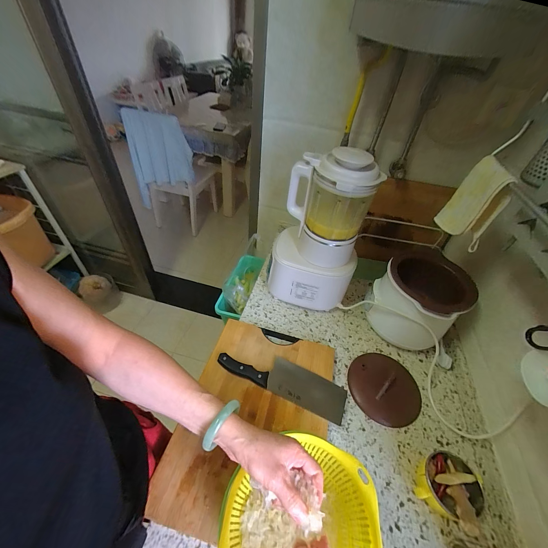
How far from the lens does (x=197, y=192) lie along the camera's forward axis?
2151mm

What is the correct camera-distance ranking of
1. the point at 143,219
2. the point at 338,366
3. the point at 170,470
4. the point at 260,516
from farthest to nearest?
the point at 143,219 > the point at 338,366 > the point at 170,470 > the point at 260,516

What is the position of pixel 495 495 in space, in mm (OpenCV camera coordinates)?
(406, 408, 447)

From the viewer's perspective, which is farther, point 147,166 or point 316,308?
point 147,166

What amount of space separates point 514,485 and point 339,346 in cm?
38.6

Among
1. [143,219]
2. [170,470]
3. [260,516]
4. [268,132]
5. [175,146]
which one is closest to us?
[260,516]

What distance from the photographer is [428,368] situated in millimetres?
633

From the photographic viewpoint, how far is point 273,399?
52.6 centimetres

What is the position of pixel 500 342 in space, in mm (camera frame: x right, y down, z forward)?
(510, 155, 553)

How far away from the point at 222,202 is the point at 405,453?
239.5cm

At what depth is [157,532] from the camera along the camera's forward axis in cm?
39.3

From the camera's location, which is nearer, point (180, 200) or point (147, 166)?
point (147, 166)

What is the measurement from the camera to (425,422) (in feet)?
1.80

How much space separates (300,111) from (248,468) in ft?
2.72

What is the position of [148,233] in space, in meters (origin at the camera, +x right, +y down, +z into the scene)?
(-1.074, -0.342, 2.101)

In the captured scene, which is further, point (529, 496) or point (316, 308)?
point (316, 308)

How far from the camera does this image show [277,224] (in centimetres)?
98.4

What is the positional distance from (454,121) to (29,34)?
127.3cm

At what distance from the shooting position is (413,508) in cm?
44.2

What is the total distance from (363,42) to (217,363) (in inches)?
28.65

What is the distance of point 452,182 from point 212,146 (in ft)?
5.45

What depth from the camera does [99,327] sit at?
304mm

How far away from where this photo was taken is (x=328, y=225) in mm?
567
